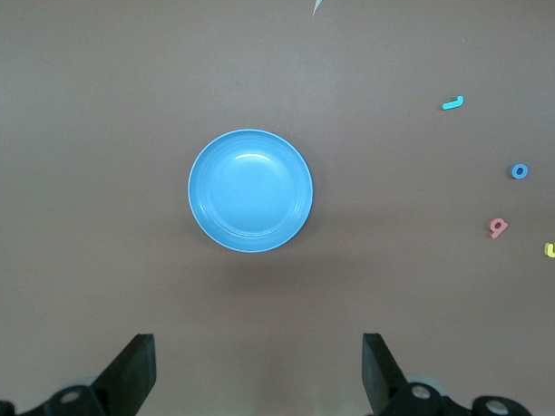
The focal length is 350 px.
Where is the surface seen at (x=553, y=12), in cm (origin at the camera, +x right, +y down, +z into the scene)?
(41.0, -29.1, 51.5)

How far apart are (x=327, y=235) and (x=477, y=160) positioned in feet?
0.886

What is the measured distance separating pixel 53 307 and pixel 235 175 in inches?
16.04

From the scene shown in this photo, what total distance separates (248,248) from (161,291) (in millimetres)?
177

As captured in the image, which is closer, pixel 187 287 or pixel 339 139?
pixel 339 139

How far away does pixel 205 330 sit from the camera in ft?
2.064

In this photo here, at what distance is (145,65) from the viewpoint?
54.4cm

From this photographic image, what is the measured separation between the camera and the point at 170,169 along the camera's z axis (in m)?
0.575

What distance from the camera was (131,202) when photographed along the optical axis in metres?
0.587

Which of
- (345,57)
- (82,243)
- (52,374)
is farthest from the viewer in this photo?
(52,374)

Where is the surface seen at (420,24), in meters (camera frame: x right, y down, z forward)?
(0.216, -0.278, 0.523)

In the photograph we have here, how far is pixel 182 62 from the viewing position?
21.32 inches

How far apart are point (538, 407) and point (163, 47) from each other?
0.909 metres

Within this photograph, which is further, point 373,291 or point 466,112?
point 373,291

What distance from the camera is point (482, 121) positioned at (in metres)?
0.549

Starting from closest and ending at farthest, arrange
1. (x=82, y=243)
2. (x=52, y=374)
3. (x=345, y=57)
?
(x=345, y=57), (x=82, y=243), (x=52, y=374)

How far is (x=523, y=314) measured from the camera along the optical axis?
24.01 inches

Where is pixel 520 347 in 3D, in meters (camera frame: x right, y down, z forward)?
(0.439, 0.252, 0.622)

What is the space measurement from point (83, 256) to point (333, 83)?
0.507 metres

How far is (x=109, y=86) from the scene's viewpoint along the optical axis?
0.551 metres

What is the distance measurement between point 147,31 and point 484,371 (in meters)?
0.816

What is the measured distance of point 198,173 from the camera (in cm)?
55.6

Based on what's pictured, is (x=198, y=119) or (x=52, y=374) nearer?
(x=198, y=119)
